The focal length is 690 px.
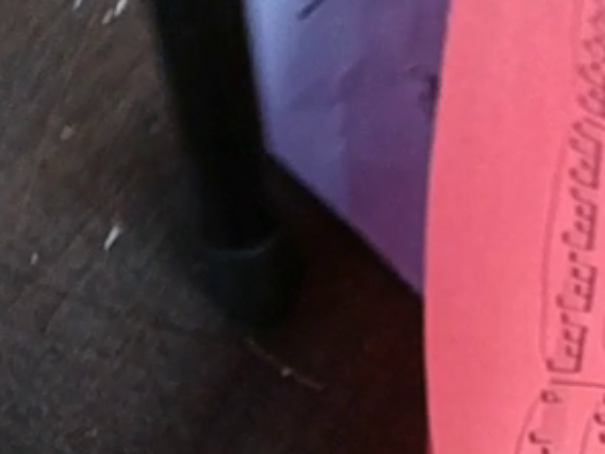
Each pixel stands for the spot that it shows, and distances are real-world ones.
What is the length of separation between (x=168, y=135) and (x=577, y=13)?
0.294 feet

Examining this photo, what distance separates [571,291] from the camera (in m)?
0.135

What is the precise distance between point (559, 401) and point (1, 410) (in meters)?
0.119

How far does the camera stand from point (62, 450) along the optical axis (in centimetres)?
13.4

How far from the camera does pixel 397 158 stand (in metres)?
0.141

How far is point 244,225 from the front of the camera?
11.0 cm

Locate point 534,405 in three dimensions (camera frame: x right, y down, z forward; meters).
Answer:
(0.048, 0.037, 0.134)

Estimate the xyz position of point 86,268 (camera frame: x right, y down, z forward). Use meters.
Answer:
(-0.044, 0.008, 0.137)

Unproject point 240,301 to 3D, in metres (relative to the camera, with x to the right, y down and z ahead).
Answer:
(-0.012, 0.014, 0.126)

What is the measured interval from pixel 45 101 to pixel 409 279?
0.085 meters

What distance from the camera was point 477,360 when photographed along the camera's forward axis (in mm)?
132

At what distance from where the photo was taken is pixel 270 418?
138mm

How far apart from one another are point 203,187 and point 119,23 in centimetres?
5.8

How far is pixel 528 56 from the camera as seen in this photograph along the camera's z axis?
135mm

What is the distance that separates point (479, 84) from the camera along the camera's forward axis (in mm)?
132

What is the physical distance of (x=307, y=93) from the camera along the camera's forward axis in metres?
0.140

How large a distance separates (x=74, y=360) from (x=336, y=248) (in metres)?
0.059
